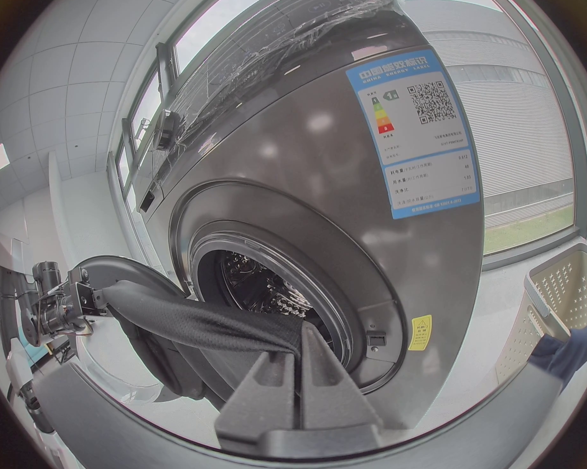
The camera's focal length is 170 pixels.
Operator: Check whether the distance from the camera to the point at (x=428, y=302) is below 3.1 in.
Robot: no
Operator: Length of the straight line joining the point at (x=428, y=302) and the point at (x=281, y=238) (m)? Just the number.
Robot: 0.150
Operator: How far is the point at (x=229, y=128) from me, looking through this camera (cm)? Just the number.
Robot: 13.4
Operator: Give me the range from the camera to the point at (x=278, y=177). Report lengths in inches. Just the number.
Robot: 5.3
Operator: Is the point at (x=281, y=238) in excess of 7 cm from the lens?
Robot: yes
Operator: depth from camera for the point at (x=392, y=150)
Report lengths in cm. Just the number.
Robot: 9.0
